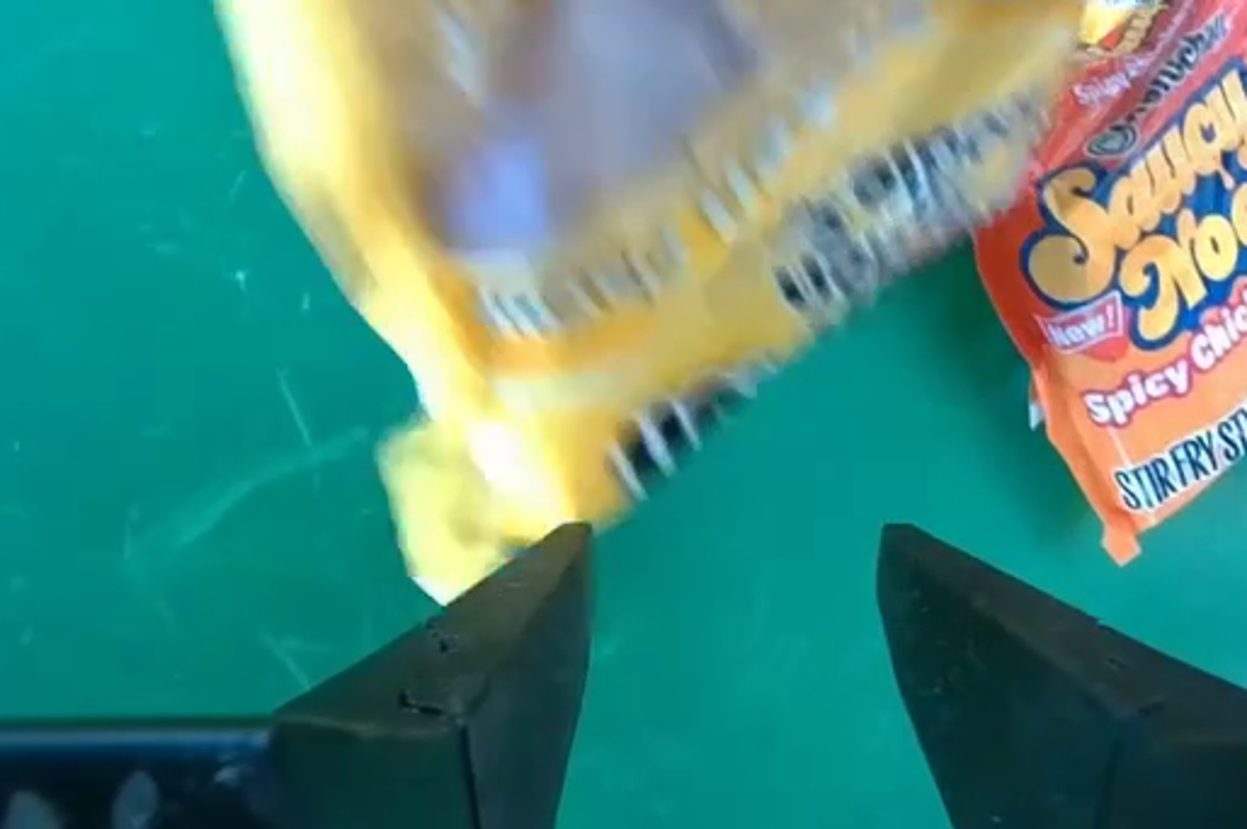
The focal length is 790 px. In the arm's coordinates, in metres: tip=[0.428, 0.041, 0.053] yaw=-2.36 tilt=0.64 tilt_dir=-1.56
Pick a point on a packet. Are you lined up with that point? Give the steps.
Packet: pixel (1206, 253)
Where the gripper would land if it went straight down: (601, 539)
Gap right in the image ≈ 0.133 m
Gap up in the image ≈ 0.063 m
Image right, in the arm's axes = (cos(yaw), sin(yaw)) = (cos(-2.36), sin(-2.36)) = (-0.710, -0.704)
Image up, in the arm's axes = (-sin(yaw), cos(yaw)) = (0.704, -0.710)
Move = gap right * image right + gap up * image up = 0.133 * (-0.710, -0.704) + 0.063 * (0.704, -0.710) = (-0.050, -0.138) m
Goal = tip + move = (0.428, 0.041) + (-0.050, -0.138) = (0.378, -0.097) m
Distance to move = sqrt((-0.050)^2 + (-0.138)^2) = 0.147 m
Lined up (within 0.02 m)? 0.147 >= 0.02, so no
